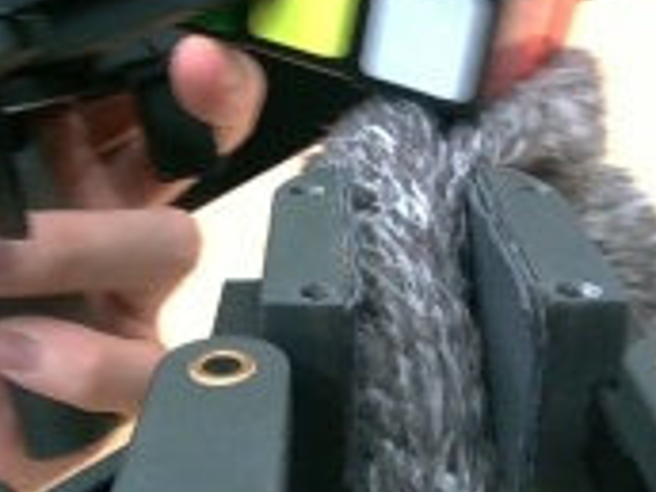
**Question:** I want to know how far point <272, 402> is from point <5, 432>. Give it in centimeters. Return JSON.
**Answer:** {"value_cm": 16.4}

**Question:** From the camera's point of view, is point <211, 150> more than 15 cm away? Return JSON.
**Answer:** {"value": true}

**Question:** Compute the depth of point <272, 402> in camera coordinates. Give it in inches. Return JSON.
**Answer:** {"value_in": 2.6}

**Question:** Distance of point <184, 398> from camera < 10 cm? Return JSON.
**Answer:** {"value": true}

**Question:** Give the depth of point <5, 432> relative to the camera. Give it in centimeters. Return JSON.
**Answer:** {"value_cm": 20.8}

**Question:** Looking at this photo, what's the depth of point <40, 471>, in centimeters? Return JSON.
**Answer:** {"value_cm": 21.0}

